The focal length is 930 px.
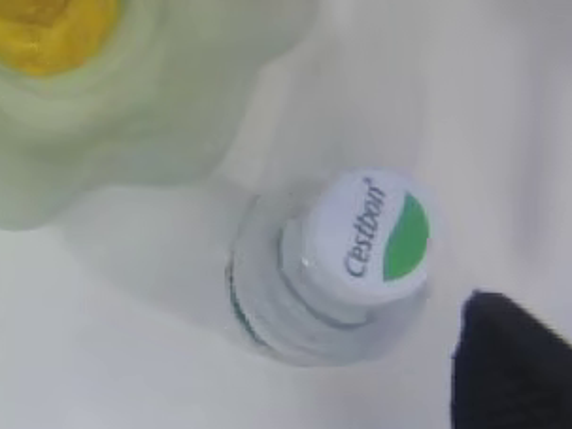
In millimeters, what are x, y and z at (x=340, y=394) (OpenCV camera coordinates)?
(22, 72, 394)

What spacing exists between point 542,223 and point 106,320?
0.621 feet

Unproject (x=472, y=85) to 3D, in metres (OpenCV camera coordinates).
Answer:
(0.083, -0.057, 0.421)

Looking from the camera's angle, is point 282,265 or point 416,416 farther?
point 416,416

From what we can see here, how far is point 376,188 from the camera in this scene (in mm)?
227

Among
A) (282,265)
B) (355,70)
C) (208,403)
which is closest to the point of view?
(282,265)

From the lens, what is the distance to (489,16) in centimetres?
42.7

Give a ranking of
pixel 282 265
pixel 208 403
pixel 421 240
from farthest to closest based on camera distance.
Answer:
pixel 208 403
pixel 282 265
pixel 421 240

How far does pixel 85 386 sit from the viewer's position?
385 millimetres

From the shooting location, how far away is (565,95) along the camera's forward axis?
42.4 cm

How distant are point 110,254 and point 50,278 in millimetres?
27

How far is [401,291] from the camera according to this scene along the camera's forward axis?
22.5 centimetres

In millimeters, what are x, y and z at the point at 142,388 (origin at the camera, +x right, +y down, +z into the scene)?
(-59, 71, 387)

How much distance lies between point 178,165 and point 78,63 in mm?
62

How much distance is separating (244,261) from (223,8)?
15.9 cm

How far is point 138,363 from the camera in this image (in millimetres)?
388

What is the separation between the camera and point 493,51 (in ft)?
1.39

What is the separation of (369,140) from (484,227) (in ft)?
0.20

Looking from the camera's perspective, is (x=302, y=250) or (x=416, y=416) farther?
(x=416, y=416)

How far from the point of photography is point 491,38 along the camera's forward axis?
425mm

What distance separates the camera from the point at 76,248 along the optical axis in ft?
1.29

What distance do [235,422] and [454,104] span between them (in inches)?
6.53
